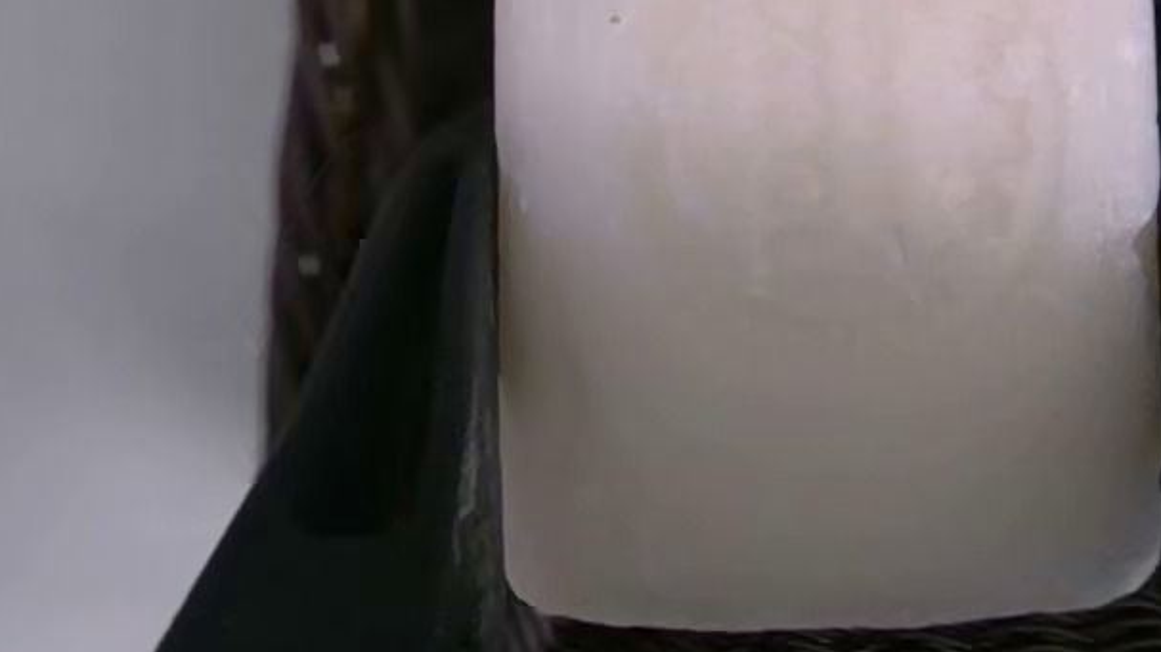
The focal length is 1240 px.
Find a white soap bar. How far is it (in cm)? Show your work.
Pixel: (832, 119)
Edges: (500, 155), (1156, 146)
Apparent span = sqrt((1156 - 500)^2 + (155 - 146)^2) = 656 px
Physical span: about 6.2 cm
Distance from the camera = focal length * physical span / apparent span = 1240 * 6.2 / 656 = 11.7 cm
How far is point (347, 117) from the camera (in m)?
0.146
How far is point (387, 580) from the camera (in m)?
0.081
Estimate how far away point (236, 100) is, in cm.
24.3
